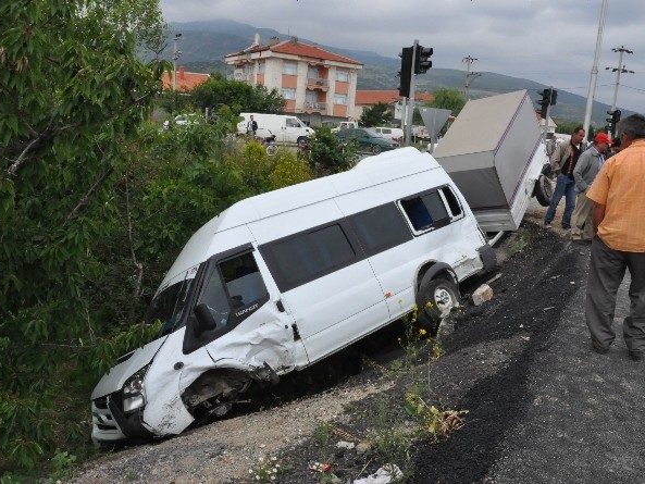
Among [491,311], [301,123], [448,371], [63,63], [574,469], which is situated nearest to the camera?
[574,469]

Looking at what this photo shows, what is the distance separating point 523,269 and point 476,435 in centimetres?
697

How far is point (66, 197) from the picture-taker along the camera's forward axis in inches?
242

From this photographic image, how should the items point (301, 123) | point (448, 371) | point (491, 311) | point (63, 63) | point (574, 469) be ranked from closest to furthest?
point (574, 469), point (63, 63), point (448, 371), point (491, 311), point (301, 123)

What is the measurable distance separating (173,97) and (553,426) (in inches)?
233

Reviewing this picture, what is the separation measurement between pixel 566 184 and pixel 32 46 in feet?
33.4

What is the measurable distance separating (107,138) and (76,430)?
2971 mm

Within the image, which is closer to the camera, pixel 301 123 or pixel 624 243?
pixel 624 243

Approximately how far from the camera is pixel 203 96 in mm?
58732

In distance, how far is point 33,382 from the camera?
6088 millimetres

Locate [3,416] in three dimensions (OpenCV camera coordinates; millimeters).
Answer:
(-2644, 1444, 5436)

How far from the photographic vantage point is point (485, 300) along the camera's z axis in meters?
9.88

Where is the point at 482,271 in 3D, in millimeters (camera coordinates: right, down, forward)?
(2412, 443, 9988)

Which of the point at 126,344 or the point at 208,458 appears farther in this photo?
the point at 126,344

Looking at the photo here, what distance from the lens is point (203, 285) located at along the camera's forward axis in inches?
281

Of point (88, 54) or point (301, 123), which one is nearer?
point (88, 54)

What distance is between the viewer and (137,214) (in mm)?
10530

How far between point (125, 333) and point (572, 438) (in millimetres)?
4041

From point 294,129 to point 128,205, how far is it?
2946cm

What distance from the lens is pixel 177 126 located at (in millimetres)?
10508

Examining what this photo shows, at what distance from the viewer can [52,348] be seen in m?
6.13

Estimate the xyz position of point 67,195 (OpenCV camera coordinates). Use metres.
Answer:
(-2.43, -0.45, 6.27)

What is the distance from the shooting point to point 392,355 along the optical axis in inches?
355
